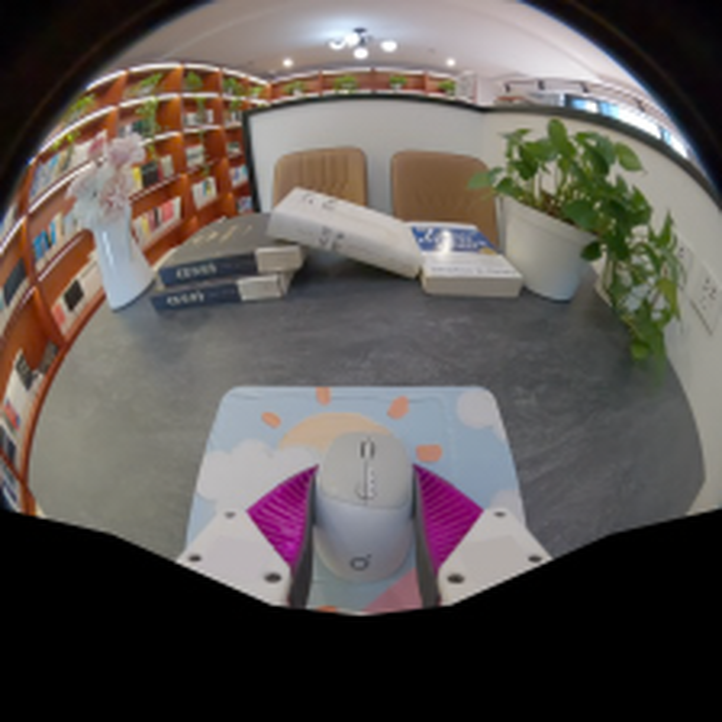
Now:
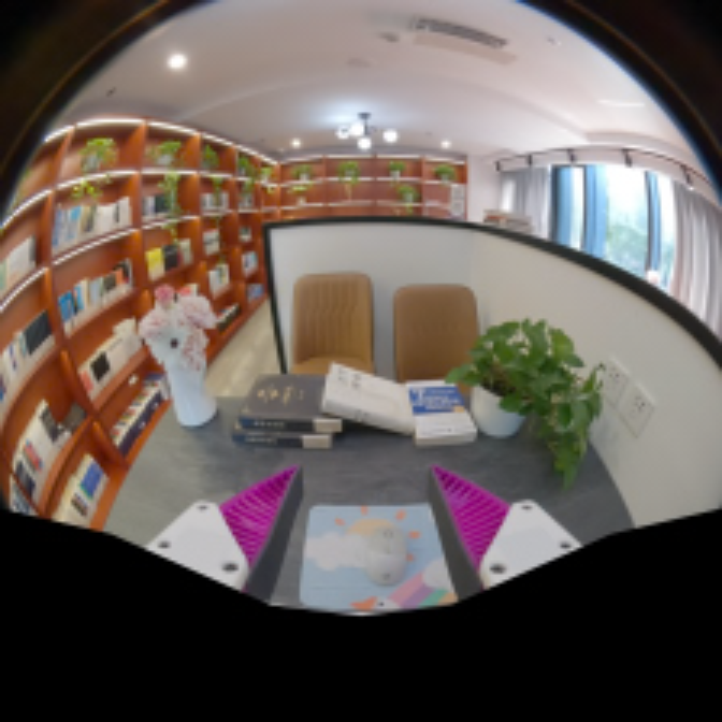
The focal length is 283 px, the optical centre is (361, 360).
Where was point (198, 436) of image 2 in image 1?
[123, 316]
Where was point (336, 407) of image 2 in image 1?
[291, 226]
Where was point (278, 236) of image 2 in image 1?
[259, 122]
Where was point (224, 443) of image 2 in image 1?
[146, 315]
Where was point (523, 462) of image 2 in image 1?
[593, 338]
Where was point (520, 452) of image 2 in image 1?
[585, 324]
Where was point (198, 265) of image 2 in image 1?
[180, 180]
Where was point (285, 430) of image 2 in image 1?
[216, 276]
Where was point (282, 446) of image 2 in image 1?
[211, 302]
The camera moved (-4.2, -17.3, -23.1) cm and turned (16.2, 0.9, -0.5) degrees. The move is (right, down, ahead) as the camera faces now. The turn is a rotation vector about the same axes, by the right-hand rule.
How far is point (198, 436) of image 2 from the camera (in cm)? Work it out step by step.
Match in image 1: (123, 316)
Lens distortion: too large to triangulate
Depth: about 60.9 cm
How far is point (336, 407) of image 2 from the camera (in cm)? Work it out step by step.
Match in image 1: (291, 226)
Lens distortion: too large to triangulate
Depth: about 58.3 cm
